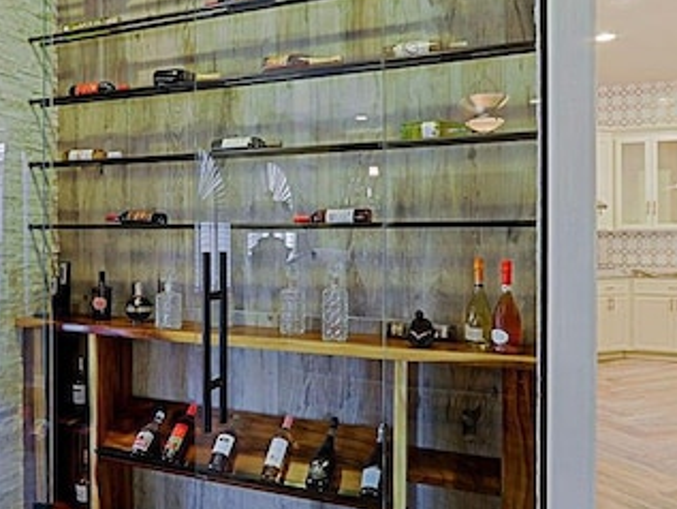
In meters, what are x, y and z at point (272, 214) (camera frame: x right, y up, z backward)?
(-0.29, 0.17, -2.99)

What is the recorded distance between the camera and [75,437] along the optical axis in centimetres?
315

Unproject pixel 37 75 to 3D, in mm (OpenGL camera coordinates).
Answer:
(-1410, 837, -3137)

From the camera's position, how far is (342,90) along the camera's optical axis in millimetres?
2894

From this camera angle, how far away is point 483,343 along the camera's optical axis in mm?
2582

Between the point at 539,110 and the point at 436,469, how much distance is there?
125 cm

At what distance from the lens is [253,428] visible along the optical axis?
302 cm

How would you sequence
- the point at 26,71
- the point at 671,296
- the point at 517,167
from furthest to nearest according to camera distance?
the point at 671,296, the point at 26,71, the point at 517,167

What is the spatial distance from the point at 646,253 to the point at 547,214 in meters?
6.63

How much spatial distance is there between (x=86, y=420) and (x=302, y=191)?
1.44 m

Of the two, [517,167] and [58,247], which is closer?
[517,167]

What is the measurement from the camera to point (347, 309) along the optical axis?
9.46ft

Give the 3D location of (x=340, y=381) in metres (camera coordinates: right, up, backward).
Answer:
(0.00, -0.51, -2.93)

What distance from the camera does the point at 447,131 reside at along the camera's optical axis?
8.53 feet

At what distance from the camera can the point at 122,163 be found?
125 inches

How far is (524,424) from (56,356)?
202 centimetres

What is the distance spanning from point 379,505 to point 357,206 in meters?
1.12

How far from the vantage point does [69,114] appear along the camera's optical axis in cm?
328

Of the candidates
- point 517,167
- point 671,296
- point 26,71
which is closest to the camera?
point 517,167

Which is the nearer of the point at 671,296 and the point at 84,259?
the point at 84,259

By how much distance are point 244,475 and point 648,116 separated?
682cm

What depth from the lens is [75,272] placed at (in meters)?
3.30
